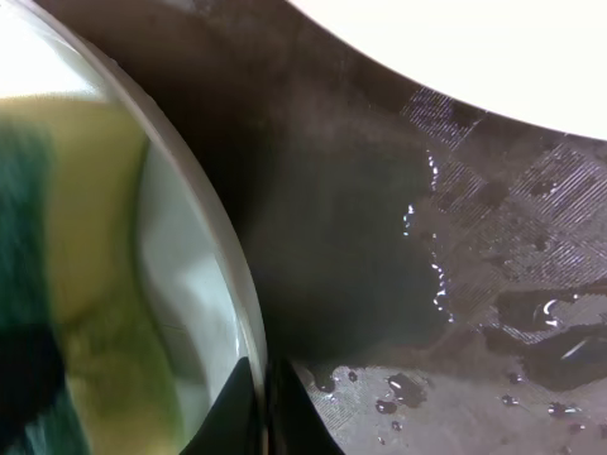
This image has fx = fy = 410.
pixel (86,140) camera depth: 3.2 inches
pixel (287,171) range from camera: 3.6 inches
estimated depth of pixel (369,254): 3.6 inches
